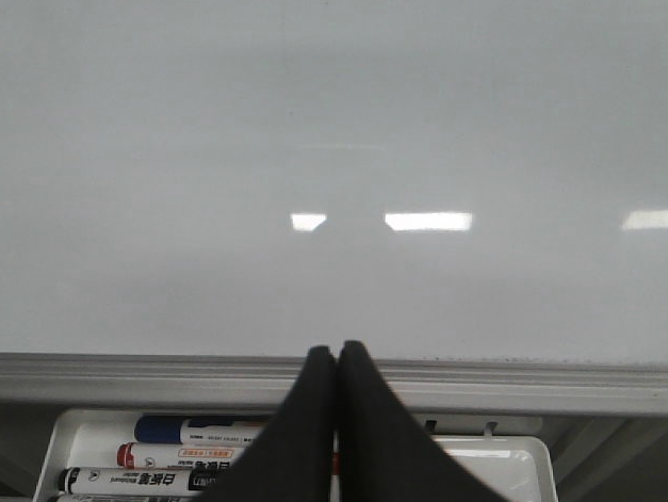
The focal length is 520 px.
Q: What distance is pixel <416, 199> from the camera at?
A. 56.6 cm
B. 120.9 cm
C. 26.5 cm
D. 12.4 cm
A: C
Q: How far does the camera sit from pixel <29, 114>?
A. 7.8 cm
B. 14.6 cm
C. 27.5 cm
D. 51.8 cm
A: C
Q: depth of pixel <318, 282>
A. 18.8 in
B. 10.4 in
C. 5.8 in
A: B
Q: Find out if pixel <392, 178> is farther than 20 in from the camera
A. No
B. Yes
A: A
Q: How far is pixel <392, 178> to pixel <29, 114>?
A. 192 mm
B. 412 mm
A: A
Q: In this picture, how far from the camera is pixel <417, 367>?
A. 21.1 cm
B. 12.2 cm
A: A
